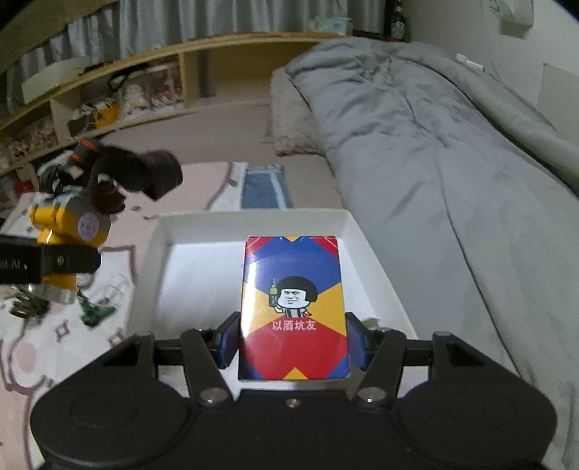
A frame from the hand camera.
How far does the spot at pixel (491, 104) lie from the point of view of this shot?
It's 38.5 cm away.
Tell me how far into the scene the spot at pixel (377, 26) sits, measured from the camera.
Looks like 92.9 cm.
Let me know the depth of the spot at pixel (150, 400).
The depth is 4.8 cm.
Depth comparison between the spot at pixel (93, 103) and the spot at pixel (384, 82): which is farther?
The spot at pixel (93, 103), it's more distant.
Estimate how far from the lens the spot at pixel (116, 282) is.
Roughly 31.9 cm.
Let me know the depth of the spot at pixel (111, 357).
It's about 6.5 cm away.
What's the 3D distance the spot at pixel (150, 400) to the spot at pixel (377, 26)?
Roughly 150.1 cm in a straight line.
